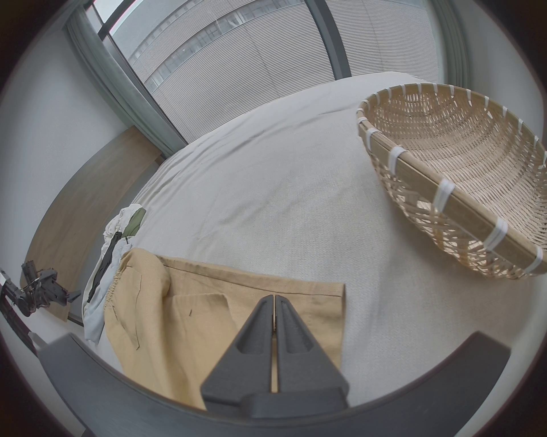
The distance between the lens and the point at [209, 220] is 237 millimeters.
Looking through the camera, the point at [155, 144] is about 986 millimeters away.
From the look of it, the point at [403, 265] is 88 millimeters from the camera.
